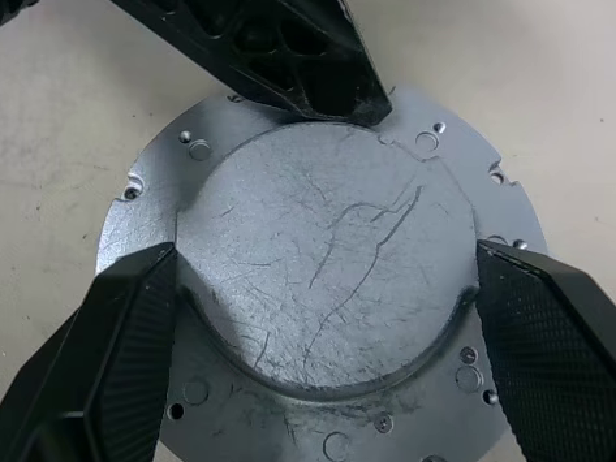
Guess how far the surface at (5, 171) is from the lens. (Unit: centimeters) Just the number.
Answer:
13.4
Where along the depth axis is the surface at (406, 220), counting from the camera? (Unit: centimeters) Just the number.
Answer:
10.3
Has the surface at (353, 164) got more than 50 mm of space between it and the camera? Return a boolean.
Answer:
true
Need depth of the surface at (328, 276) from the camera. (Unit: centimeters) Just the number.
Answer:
9.8
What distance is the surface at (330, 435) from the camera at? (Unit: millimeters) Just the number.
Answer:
92
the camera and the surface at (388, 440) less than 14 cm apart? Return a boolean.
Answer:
true
